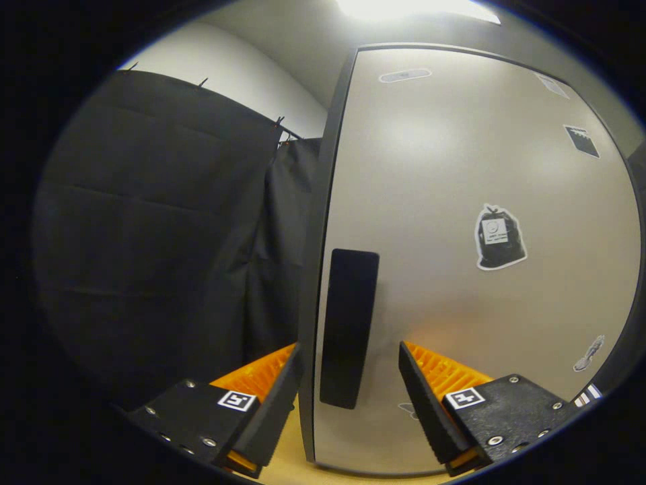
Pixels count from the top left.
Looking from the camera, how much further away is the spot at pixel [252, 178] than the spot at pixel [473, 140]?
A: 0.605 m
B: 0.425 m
B: 0.425 m
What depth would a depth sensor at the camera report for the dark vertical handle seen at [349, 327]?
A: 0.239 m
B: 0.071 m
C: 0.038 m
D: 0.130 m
D: 0.130 m
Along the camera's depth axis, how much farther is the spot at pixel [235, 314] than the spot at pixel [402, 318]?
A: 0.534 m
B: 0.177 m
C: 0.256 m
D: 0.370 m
D: 0.370 m
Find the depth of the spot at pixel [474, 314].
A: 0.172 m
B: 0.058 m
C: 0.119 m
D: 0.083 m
C: 0.119 m
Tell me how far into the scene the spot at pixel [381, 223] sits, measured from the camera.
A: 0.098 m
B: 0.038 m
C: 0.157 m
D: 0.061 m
C: 0.157 m
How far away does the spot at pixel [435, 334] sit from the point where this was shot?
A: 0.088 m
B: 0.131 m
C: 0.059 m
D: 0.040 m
B: 0.131 m
